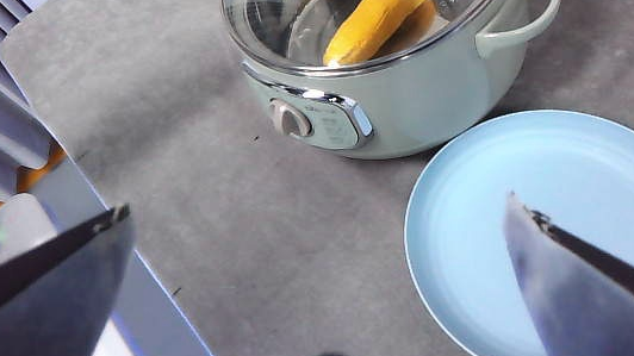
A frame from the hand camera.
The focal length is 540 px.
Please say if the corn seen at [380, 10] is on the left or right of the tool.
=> Right
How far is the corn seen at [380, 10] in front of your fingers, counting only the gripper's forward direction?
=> Roughly 13.7 in
